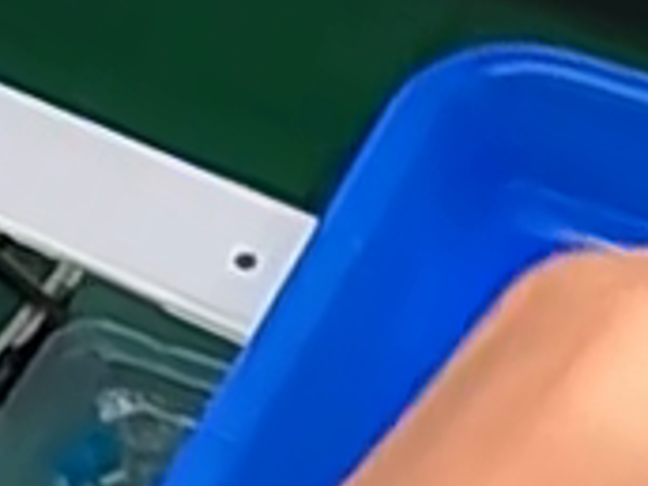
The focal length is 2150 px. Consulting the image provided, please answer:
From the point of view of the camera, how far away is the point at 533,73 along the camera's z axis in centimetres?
44.5

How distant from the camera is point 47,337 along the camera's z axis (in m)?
0.437

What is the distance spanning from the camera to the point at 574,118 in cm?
45.0

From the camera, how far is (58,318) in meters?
0.442

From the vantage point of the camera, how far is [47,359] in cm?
43.1

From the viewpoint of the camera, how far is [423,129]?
1.449 ft

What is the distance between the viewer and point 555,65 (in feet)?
1.475

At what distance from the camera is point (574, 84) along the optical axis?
1.470 feet
